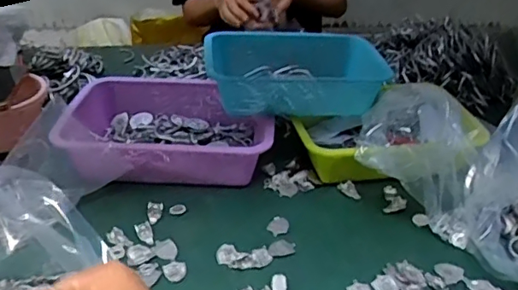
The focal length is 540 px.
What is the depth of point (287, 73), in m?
0.80
